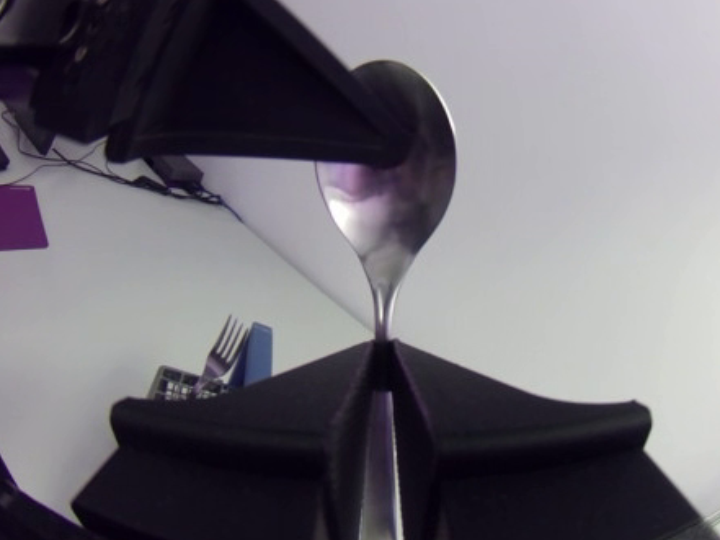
Along the viewing direction, how far away is the spoon near <389, 172> (centimeters)? Just the number.
=> 10.7
From where this photo was taken, how far away is the spot at pixel <333, 38> (centimeters)? Just the number.
=> 81.4
In this picture, how far from the camera is the spot at pixel <214, 194> (centimeters)? Just the number.
=> 99.7
ok so the spot at pixel <498, 261> and the spot at pixel <275, 255>, which one is further away from the camera in this shot
=> spot at pixel <275, 255>
How far from the camera would you say the spot at pixel <526, 359> is (centimeters)? Just the number.
=> 66.6
